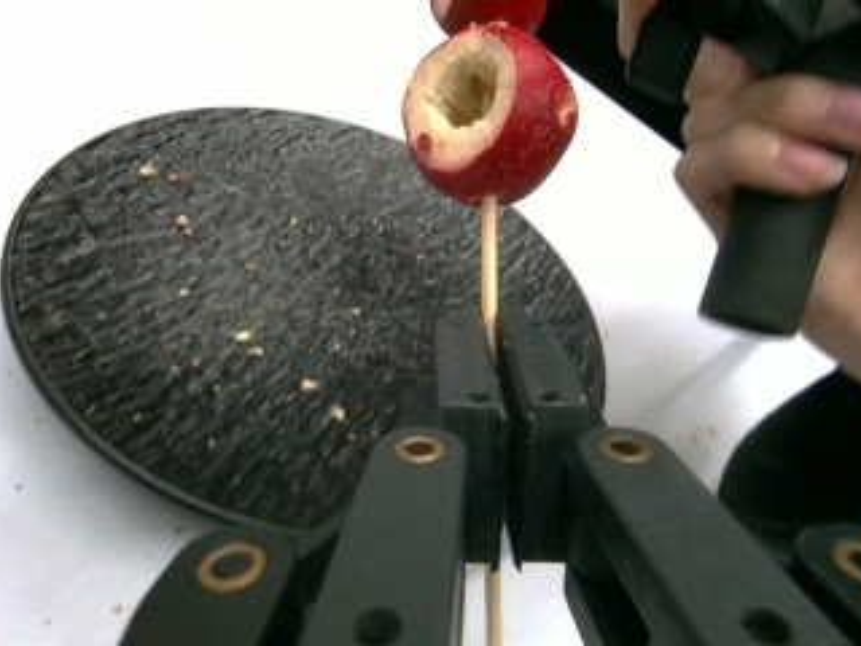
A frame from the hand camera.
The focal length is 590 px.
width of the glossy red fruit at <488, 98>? 2.7cm
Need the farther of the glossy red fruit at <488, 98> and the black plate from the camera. the black plate
